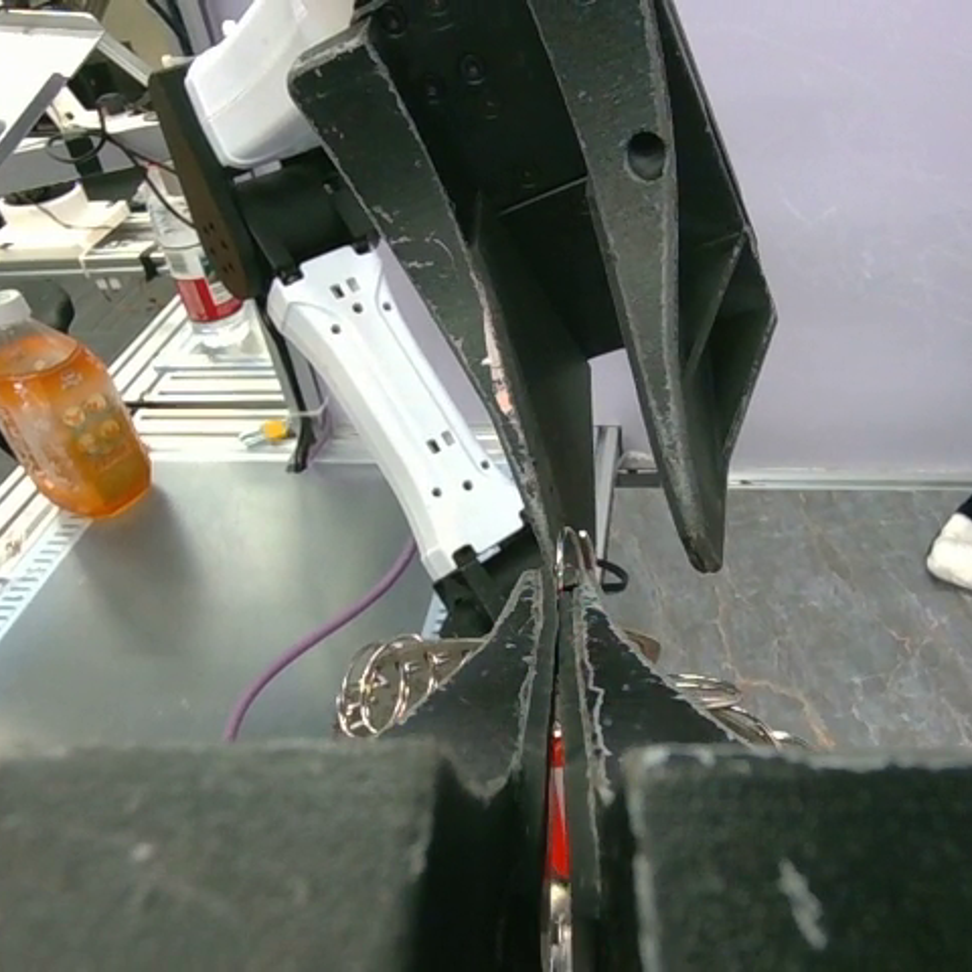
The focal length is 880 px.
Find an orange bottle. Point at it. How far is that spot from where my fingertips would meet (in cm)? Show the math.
Where the fingertips would meet: at (559, 587), depth ≈ 15.0 cm
Orange bottle: at (57, 410), depth ≈ 70.5 cm
Forward = object depth − fingertip depth = 70.5 − 15.0 = 55.5 cm
Right of the fingertips ≈ -41.3 cm
Down from the fingertips ≈ -8.1 cm
Distance = √(forward² + right² + down²) = √(55.5² + (-41.3)² + (-8.1)²) = 69.7 cm
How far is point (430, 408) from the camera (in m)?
0.506
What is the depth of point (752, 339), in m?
0.214
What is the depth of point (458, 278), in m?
0.182
